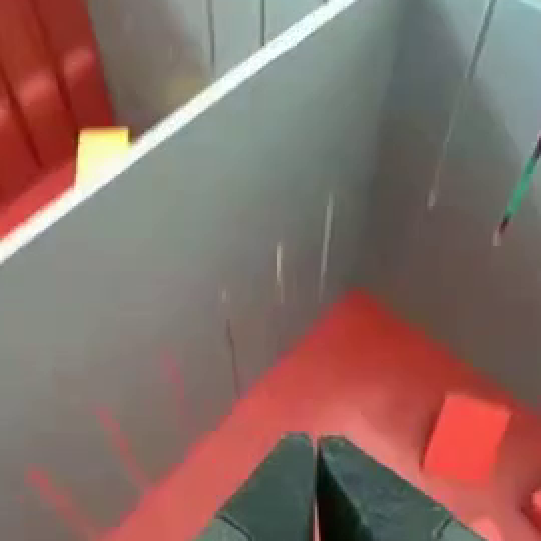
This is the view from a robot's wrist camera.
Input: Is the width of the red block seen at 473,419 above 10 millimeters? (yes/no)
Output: Yes.
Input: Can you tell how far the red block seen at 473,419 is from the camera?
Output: Roughly 298 millimeters.
